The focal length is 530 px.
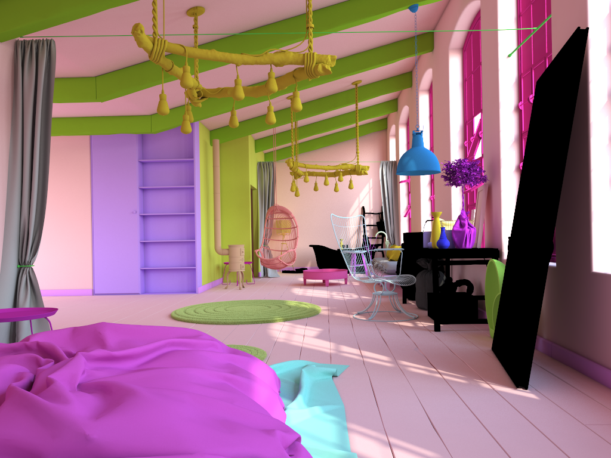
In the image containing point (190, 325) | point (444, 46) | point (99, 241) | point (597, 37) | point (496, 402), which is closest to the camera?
point (496, 402)

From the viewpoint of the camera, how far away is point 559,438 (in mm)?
2483

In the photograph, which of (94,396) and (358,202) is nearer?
(94,396)

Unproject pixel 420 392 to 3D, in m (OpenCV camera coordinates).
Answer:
(0.71, 0.97, 3.25)

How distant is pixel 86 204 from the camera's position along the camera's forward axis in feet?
30.3

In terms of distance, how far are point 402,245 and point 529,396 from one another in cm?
425

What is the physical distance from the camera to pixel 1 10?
433 cm

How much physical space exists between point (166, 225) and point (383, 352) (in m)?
6.05

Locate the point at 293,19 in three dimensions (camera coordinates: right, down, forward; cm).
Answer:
(-14, -255, 627)

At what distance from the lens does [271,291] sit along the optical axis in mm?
9271

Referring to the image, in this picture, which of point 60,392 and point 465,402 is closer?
point 60,392

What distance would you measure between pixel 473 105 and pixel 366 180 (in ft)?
25.0

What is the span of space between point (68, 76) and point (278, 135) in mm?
6456

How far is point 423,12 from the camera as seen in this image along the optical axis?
733 centimetres

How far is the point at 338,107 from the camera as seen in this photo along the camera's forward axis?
1030 cm

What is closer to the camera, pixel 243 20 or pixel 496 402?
pixel 496 402

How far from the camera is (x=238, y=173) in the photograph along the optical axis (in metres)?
11.3

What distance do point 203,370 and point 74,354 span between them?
0.86 metres

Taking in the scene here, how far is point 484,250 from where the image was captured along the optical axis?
5268mm

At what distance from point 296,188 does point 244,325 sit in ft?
16.3

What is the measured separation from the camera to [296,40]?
20.7 ft

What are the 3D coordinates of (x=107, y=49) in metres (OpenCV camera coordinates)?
(-2.16, -2.02, 5.76)

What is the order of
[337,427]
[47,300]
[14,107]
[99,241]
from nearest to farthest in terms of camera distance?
[337,427], [14,107], [47,300], [99,241]
